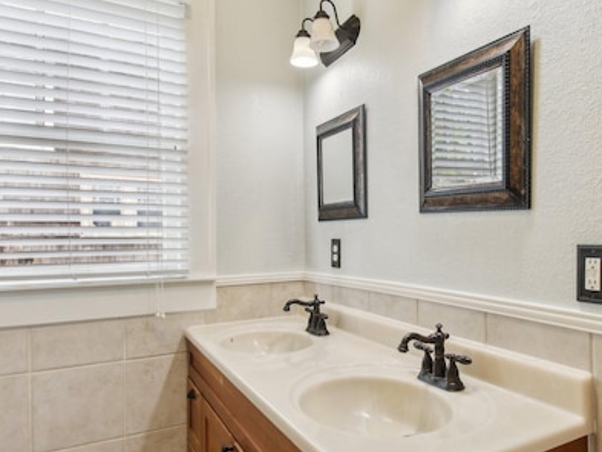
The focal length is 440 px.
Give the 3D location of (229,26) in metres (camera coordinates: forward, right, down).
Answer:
(2.11, -0.31, -0.90)

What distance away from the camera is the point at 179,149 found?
2.00 meters

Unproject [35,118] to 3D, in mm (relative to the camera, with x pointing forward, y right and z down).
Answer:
(1803, -957, -392)

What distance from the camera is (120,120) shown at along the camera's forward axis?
192 centimetres

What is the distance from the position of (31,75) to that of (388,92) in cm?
131

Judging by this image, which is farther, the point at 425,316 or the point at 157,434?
the point at 157,434

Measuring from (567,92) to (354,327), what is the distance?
44.2 inches

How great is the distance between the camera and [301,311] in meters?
2.19

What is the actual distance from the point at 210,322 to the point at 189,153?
740mm

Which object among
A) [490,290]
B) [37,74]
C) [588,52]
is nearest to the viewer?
[588,52]

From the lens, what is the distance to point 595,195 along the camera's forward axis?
0.87 m

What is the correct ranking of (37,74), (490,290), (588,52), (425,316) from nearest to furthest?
1. (588,52)
2. (490,290)
3. (425,316)
4. (37,74)

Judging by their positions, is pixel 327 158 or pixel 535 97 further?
pixel 327 158

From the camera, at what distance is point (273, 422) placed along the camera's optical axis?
3.37 ft

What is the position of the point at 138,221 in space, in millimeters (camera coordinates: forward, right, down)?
(1928, -646, -16)

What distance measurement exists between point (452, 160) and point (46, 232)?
4.88 ft

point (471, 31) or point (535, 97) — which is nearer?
point (535, 97)

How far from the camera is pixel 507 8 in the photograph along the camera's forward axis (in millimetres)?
1080

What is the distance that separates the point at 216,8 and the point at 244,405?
170cm

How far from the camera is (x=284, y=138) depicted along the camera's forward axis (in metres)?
2.20

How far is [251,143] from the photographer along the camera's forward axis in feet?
7.01

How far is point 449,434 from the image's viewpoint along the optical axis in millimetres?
848

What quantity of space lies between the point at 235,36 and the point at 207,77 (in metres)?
0.26
